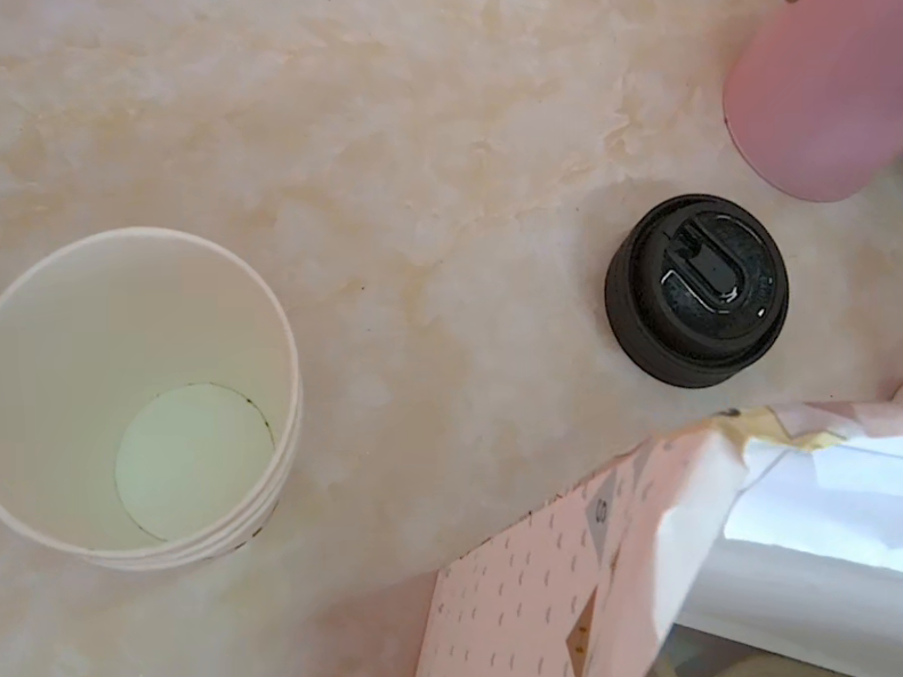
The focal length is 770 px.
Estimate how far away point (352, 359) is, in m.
0.37
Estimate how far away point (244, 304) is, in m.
0.24
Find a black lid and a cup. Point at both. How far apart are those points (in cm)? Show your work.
Black lid: pixel (696, 295), depth ~ 37.5 cm
Cup: pixel (140, 314), depth ~ 25.7 cm
Difference across the image ~ 21.8 cm
Depth difference = 37.5 - 25.7 = 11.8 cm
Distance = sqrt(difference across the image**2 + depth difference**2) = sqrt(21.8**2 + 11.8**2) = 24.8 cm
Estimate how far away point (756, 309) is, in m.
0.38
